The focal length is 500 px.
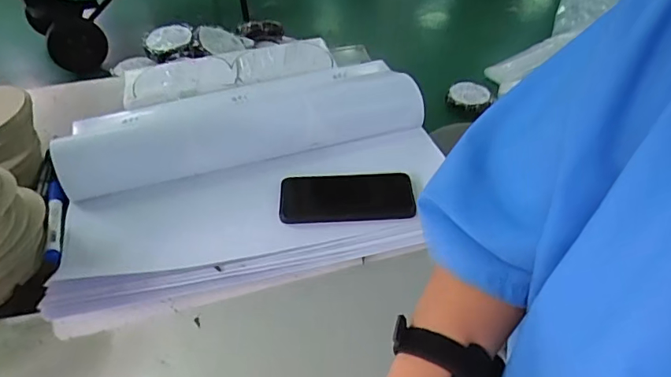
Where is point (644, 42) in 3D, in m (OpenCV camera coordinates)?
(0.143, -0.067, 0.229)

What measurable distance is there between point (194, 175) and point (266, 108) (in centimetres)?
15.3

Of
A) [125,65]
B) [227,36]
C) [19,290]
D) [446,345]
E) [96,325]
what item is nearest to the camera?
[446,345]

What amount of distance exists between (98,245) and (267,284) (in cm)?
20.8

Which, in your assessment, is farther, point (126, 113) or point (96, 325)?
point (126, 113)

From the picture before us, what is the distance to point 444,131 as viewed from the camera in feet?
4.718

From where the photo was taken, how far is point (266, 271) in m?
0.534

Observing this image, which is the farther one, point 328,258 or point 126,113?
point 126,113

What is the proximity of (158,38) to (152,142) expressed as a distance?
1.033 m

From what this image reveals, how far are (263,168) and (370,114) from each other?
0.174 meters

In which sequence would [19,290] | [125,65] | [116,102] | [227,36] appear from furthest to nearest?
[125,65] → [227,36] → [116,102] → [19,290]

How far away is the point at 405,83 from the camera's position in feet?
2.429

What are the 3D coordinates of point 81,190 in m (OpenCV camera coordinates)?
(-0.319, 0.003, 0.633)

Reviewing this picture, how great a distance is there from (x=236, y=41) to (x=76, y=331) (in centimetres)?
119.9

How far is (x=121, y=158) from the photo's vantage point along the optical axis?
2.127 ft

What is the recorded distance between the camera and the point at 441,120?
75.96 inches

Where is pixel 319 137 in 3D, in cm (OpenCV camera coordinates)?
(-2.2, -7.1, 69.8)

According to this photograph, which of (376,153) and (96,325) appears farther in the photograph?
(376,153)

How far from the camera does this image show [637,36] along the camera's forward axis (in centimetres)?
23.0

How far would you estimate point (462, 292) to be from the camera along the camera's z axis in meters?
0.354

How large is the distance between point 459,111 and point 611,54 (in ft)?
5.741

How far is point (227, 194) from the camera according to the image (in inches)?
25.61

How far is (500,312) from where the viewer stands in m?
0.353
